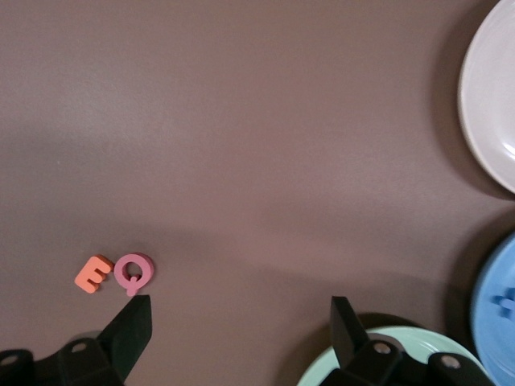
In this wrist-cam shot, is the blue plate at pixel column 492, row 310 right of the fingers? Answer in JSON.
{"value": true}
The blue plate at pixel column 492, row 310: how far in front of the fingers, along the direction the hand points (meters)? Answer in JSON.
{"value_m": 0.13}
